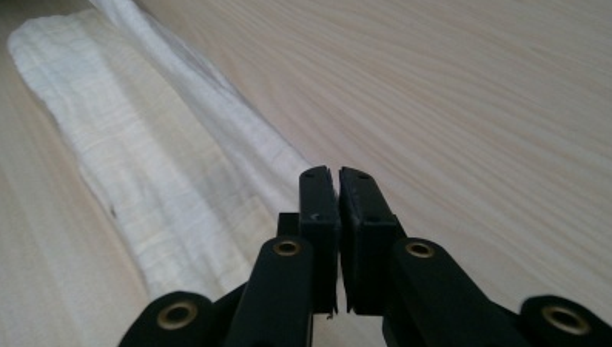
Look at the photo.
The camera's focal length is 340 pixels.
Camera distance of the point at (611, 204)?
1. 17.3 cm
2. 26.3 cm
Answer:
1.
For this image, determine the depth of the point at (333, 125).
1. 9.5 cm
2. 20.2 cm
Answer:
2.
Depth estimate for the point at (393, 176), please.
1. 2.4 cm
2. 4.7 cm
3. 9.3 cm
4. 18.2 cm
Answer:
4.
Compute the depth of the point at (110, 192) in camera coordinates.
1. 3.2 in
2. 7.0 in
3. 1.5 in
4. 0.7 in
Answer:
2.
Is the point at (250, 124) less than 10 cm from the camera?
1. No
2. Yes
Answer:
1.
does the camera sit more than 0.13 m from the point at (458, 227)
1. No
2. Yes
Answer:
2.
